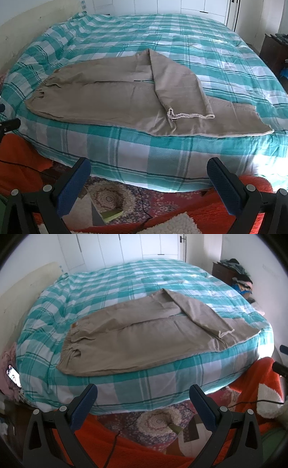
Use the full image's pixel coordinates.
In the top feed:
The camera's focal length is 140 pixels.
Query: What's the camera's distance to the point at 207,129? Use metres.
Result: About 0.305 m from the camera.
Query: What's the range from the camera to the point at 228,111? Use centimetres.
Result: That's 36.4 cm.
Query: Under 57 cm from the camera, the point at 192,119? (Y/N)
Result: Y
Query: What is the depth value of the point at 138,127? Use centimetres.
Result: 32.5 cm, roughly.
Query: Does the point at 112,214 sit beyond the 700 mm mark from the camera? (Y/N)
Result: N
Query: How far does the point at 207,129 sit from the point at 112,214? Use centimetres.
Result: ~49.3 cm
